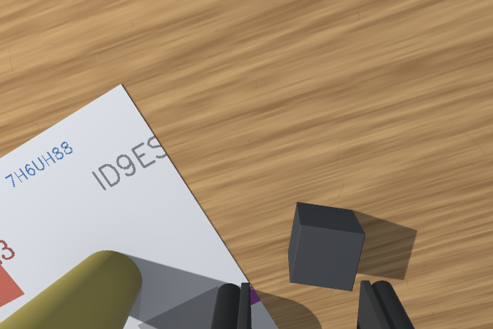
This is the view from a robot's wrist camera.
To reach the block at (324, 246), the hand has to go right.
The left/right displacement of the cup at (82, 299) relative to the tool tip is 11.4 centimeters left.
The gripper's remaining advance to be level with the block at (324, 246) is 10.3 centimeters.
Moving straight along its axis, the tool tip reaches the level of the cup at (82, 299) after 8.5 centimeters.
